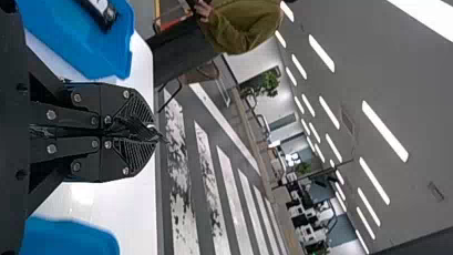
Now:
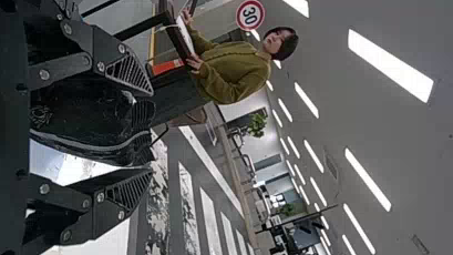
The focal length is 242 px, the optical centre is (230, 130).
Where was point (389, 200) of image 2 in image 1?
[406, 149]
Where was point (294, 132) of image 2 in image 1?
[308, 89]
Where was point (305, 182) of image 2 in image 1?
[320, 140]
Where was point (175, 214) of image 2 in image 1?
[194, 169]
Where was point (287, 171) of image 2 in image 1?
[302, 130]
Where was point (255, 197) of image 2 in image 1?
[270, 157]
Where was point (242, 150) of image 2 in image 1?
[255, 110]
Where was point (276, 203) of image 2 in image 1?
[291, 162]
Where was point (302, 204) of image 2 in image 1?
[318, 162]
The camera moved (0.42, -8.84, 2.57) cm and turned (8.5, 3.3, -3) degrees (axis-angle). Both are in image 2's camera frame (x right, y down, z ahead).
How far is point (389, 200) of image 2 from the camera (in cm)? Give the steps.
Same point in image 1: (406, 149)
Lens distortion: small
Without the rotation = (406, 149) rotated by (-8.5, -3.3, 3) degrees = (387, 193)
Parallax in y = 193 − 200 = -7 px, too small to triangulate
Depth by eye ≈ 392.8 cm
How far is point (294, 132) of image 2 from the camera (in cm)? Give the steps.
Same point in image 1: (308, 89)
Lens distortion: small
Without the rotation = (308, 89) rotated by (-8.5, -3.3, 3) degrees = (293, 129)
Parallax in y = 129 − 132 = -3 px, too small to triangulate
Depth by eye ≈ 808.2 cm
